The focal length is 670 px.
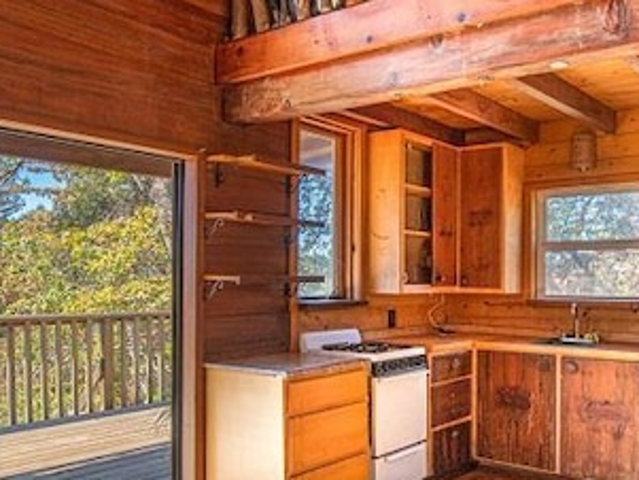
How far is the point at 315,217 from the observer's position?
14.8 ft

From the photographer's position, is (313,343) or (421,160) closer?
(313,343)

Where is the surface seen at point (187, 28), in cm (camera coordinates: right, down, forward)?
(-62, -105, 358)

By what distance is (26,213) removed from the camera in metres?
3.96

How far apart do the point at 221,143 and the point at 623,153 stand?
8.85 ft

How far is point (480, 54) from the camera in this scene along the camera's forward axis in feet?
8.66

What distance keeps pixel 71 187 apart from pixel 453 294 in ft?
8.90

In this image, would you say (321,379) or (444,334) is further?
(444,334)

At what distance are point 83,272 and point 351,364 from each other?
92.4 inches

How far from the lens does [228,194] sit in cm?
371

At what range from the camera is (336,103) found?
10.6 feet

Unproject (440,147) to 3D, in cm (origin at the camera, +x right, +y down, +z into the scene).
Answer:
(90, -67, 487)

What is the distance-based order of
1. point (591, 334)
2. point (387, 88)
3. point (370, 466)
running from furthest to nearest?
point (591, 334) > point (370, 466) > point (387, 88)

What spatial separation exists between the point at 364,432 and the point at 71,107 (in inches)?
81.1

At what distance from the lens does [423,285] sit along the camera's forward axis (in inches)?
182

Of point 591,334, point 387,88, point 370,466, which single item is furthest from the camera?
point 591,334

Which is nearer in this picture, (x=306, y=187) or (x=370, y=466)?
(x=370, y=466)

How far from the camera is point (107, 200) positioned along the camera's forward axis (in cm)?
469

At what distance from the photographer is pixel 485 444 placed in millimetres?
4393

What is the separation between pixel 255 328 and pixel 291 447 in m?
0.82

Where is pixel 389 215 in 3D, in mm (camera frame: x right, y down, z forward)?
(479, -160, 4458)

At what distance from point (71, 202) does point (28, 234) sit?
31 centimetres

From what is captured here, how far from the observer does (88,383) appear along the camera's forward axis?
548 centimetres
